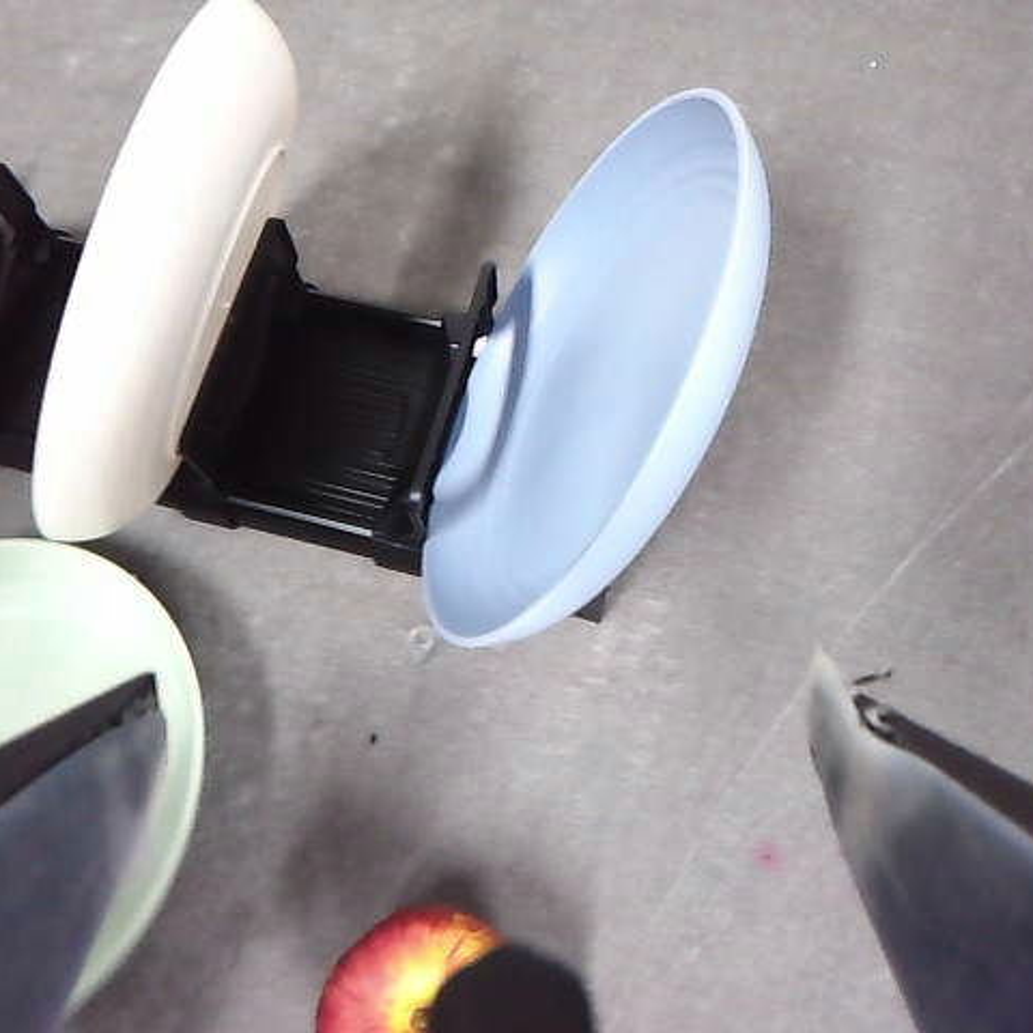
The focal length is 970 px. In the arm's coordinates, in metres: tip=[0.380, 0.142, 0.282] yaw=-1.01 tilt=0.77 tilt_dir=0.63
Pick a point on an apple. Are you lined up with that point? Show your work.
Apple: at (405, 971)
Spot straight below the gripper: (530, 842)
Error right in the image ≈ -0.039 m
Error up in the image ≈ -0.043 m
Image right, in the arm's axes = (cos(yaw), sin(yaw)) = (cos(-1.01), sin(-1.01)) = (0.532, -0.847)
Image up, in the arm's axes = (-sin(yaw), cos(yaw)) = (0.847, 0.532)
Move = error right · image right + error up · image up = -0.039 · (0.532, -0.847) + (-0.043) · (0.847, 0.532) = (-0.057, 0.010) m
Target = tip + move = (0.380, 0.142) + (-0.057, 0.010) = (0.323, 0.152) m
Length of the move = √((-0.057)² + 0.010²) = 0.058 m
Lined up (within 0.02 m)? 0.058 ≥ 0.02, so no
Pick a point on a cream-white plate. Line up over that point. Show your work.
Cream-white plate: at (168, 257)
Spot straight below the gripper: (530, 842)
Error right in the image ≈ -0.096 m
Error up in the image ≈ 0.141 m
Image right, in the arm's axes = (cos(yaw), sin(yaw)) = (cos(-1.01), sin(-1.01)) = (0.532, -0.847)
Image up, in the arm's axes = (-sin(yaw), cos(yaw)) = (0.847, 0.532)
Move = error right · image right + error up · image up = -0.096 · (0.532, -0.847) + 0.141 · (0.847, 0.532) = (0.068, 0.156) m
Target = tip + move = (0.380, 0.142) + (0.068, 0.156) = (0.448, 0.298) m
Length of the move = √(0.068² + 0.156²) = 0.170 m
Lined up already (within 0.02 m)? 0.170 ≥ 0.02, so no
